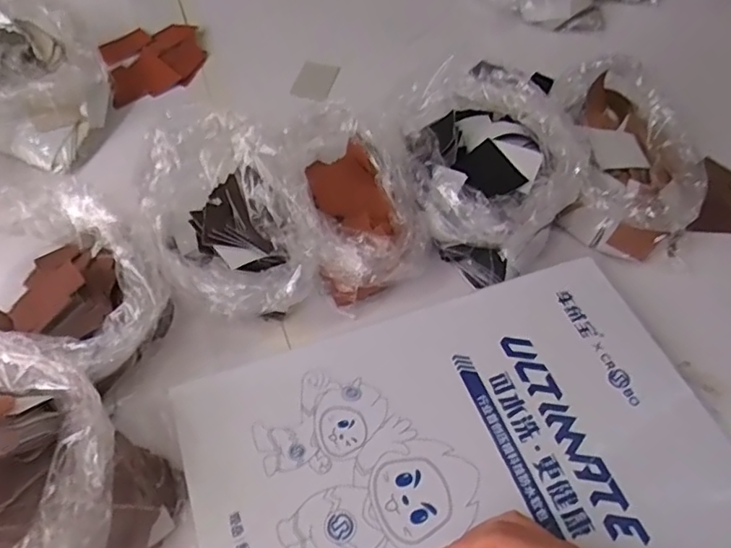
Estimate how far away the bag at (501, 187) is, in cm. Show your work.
Endpoints: (485, 61), (485, 287)
Real span ≈ 23.1 cm
Apparent span = 287 - 61 = 226 px
Focal length ≈ 570 px
Distance from the camera = focal length × real span / apparent span = 570 × 23.1 / 226 = 58.3 cm
